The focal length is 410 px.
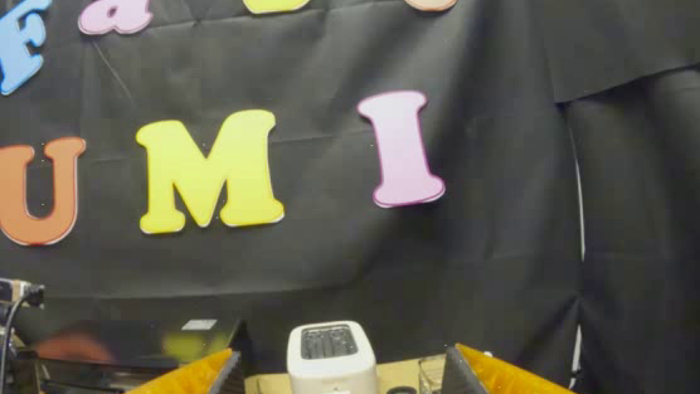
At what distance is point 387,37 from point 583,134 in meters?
0.56

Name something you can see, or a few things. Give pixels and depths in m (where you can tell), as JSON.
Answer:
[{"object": "oven", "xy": [134, 351]}, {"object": "small glass", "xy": [433, 390]}, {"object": "toaster", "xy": [335, 384], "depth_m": 0.499}]

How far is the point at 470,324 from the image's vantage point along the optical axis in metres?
0.93

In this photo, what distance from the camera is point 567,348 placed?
0.91m

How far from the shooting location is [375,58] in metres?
0.95

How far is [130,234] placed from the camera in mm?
871

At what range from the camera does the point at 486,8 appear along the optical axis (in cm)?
93.5

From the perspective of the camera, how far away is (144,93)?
0.89 meters

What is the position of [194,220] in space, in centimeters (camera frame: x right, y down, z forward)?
(-36.8, 6.5, 90.9)

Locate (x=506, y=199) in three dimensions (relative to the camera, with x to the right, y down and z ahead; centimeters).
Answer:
(38.6, 0.7, 94.3)

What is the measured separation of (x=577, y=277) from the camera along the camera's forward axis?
0.92 m

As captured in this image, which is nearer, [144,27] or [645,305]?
[645,305]

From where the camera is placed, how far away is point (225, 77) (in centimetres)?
93.4

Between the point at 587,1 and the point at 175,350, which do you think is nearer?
the point at 175,350

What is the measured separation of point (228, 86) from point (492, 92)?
26.11 inches

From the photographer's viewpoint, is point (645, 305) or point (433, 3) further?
point (433, 3)

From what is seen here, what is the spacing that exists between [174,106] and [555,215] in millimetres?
1001

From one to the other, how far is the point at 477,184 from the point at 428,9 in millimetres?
536
